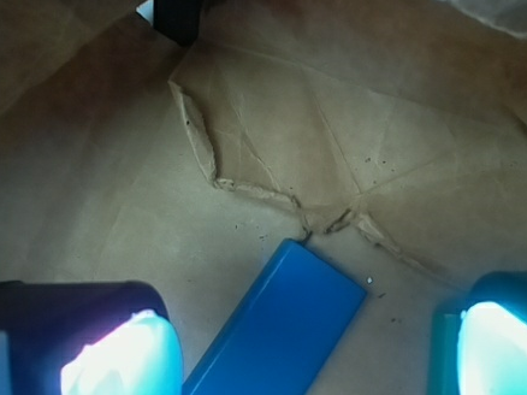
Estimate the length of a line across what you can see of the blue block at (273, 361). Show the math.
Physical span: about 2.9 cm
Opposite edges: (223, 327), (309, 386)
Span in the image = sqrt((309 - 223)^2 + (386 - 327)^2) = 104 px
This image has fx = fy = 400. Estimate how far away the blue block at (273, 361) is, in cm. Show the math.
Distance = focal length * physical span / span in the image = 400 * 2.9 / 104 = 11.2 cm
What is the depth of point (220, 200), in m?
0.138
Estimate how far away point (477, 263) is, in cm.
12.4
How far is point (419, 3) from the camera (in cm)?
11.9
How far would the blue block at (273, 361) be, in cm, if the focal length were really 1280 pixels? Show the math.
Distance = focal length * physical span / span in the image = 1280 * 2.9 / 104 = 35.7 cm
